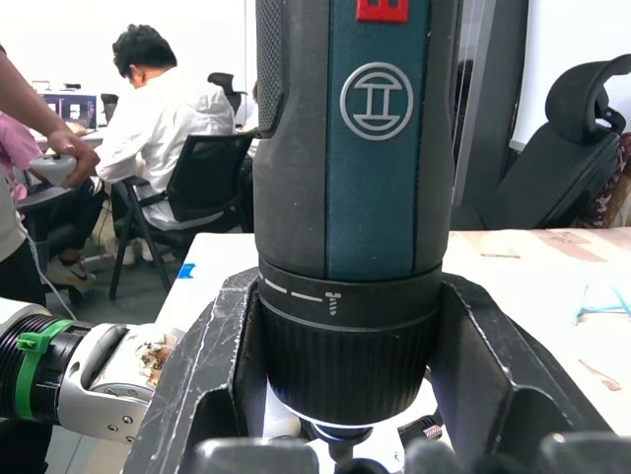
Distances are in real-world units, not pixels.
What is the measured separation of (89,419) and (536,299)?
1.458ft

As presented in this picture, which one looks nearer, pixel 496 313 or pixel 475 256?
pixel 496 313

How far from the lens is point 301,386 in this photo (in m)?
0.078

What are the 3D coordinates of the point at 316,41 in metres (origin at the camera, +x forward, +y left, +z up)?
(0.061, 0.000, 0.030)

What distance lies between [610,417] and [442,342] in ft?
0.989

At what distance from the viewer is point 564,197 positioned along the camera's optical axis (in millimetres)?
731

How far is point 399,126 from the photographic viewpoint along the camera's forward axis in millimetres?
63

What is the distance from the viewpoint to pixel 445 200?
7.0 cm

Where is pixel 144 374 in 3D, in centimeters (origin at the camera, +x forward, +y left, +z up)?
(18.8, 8.5, -6.9)

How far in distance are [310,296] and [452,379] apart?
0.033 metres

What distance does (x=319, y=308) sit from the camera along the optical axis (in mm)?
69

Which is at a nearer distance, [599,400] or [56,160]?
[599,400]

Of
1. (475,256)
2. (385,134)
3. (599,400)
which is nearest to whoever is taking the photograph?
(385,134)

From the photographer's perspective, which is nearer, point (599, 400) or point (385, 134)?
point (385, 134)

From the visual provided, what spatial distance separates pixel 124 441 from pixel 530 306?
1.342ft

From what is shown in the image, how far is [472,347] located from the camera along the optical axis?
67 millimetres

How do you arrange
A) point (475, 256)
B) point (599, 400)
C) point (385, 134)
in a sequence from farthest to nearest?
point (475, 256), point (599, 400), point (385, 134)

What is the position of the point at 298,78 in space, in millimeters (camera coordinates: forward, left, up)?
(63, 3, 25)

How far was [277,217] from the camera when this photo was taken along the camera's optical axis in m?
0.070

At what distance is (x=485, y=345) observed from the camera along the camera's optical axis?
0.063m

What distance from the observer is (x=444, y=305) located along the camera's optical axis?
0.079 m

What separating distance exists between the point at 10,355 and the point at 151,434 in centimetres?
19.3

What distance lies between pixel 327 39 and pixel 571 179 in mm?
831
